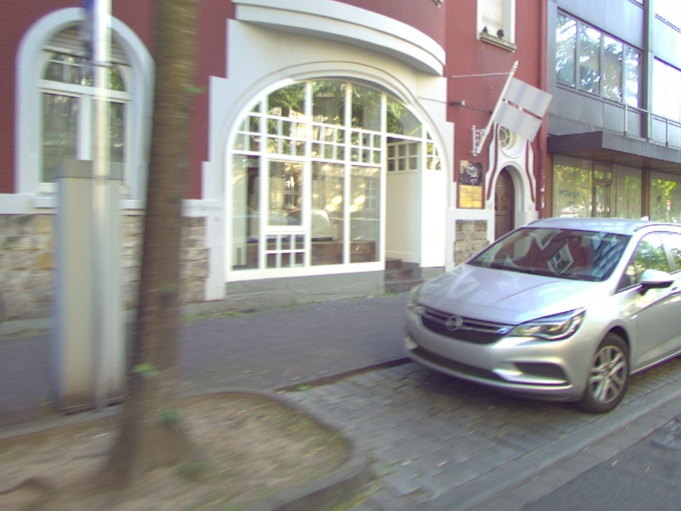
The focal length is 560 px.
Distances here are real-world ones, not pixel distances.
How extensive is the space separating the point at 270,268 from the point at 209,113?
7.46ft

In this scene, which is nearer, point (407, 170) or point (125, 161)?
point (125, 161)

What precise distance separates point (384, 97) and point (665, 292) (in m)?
5.64

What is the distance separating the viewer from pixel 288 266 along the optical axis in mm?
8358

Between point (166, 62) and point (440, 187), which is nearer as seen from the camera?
point (166, 62)

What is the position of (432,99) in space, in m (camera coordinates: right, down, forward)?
(1.70, -2.77, 10.30)

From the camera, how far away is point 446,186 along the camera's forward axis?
1077 centimetres

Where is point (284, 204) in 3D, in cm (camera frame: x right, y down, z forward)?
(-97, -84, 959)

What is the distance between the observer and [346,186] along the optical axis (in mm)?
10284

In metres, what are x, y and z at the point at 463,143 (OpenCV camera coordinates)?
(2.41, -2.12, 10.98)

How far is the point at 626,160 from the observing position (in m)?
16.2

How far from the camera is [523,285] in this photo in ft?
15.3

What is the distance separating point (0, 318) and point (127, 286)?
142 cm

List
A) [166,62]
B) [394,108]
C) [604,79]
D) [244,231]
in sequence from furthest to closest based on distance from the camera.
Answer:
[604,79], [394,108], [244,231], [166,62]

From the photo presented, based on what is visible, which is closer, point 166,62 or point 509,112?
point 166,62

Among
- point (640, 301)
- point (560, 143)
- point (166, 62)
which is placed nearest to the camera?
point (166, 62)

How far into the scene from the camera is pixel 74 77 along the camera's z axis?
6.86 metres

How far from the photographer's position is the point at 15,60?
5746 millimetres

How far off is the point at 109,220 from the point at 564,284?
195 inches

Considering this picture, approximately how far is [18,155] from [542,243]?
19.3 ft

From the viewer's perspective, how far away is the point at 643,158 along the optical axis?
15525 mm

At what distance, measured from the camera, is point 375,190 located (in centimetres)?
980

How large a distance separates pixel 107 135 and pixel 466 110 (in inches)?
269
